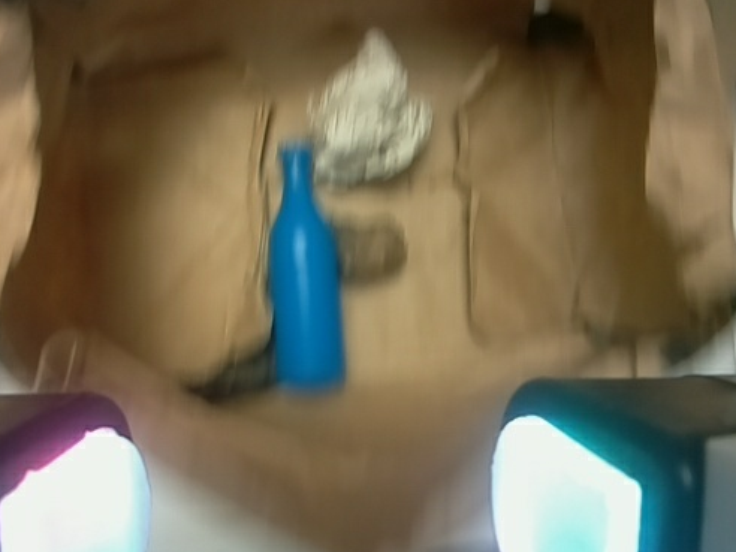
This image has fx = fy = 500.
Under 10cm from the camera, the spot at pixel [443, 383]?
no
The brown rock @ [370, 250] is how far from the camera? Roughly is fine. Use a full sentence.
The z-distance from the camera to the brown rock @ [370, 250] is 22cm.
What is the distance between the camera and the spot at pixel [503, 18]? Roughly is fine. Use a full sentence.
The photo places the spot at pixel [503, 18] at a depth of 24cm.
What's the distance to the spot at pixel [464, 189] from the camera position? Roughly is fine. Use a full sentence.
The spot at pixel [464, 189] lies at roughly 25cm from the camera.
Give me the depth of the blue bottle @ [305, 287]. Roughly is fine. Use a full sentence.
Relative to the camera, the blue bottle @ [305, 287] sits at a depth of 22cm.
Tell me how far into the scene the spot at pixel [667, 69] sits, measured from the camera. Roughly is fine. Use a full sentence.
The spot at pixel [667, 69] is at a depth of 16cm.
